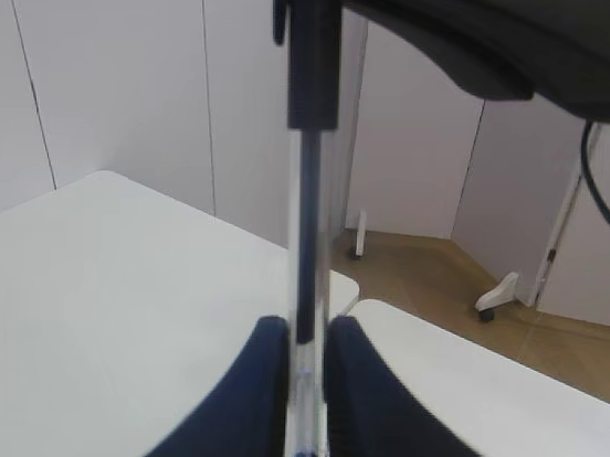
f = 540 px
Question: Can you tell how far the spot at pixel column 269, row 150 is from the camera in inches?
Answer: 62.3

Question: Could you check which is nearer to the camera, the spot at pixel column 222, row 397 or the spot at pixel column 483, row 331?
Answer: spot at pixel column 222, row 397

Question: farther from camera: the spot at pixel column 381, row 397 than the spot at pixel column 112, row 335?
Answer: No

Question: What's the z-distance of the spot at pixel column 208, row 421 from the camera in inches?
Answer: 3.1

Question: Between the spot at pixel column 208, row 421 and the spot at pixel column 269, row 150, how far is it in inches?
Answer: 60.1

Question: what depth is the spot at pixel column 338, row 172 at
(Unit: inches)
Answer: 80.6

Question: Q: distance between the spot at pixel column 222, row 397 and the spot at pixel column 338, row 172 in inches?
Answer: 78.0

